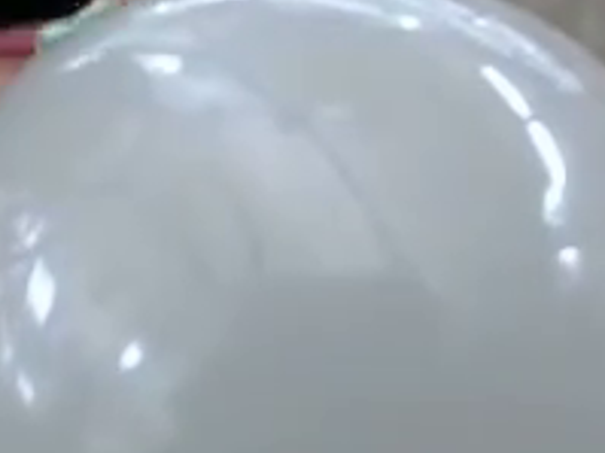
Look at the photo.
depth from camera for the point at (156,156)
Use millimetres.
I'd estimate 61 mm.

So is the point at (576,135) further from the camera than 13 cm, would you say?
no

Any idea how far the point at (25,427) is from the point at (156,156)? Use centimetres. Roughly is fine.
About 2 cm apart.

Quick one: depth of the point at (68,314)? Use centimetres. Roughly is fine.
It's 6 cm away.

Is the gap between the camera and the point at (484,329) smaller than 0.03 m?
no

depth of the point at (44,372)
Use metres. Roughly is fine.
Maybe 0.06 m.

